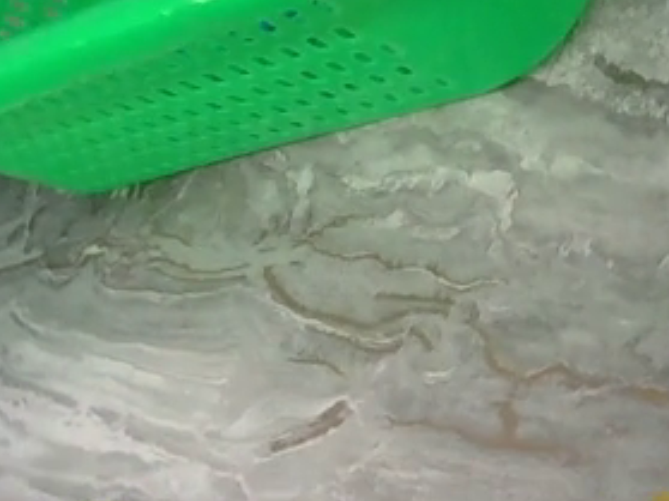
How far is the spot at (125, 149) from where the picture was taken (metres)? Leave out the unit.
0.261
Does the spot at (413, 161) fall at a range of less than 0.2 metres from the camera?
No
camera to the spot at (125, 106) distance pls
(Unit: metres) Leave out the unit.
0.229
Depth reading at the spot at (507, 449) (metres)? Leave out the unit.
0.199
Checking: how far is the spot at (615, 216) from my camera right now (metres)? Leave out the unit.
0.204
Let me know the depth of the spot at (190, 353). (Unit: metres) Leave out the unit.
0.264
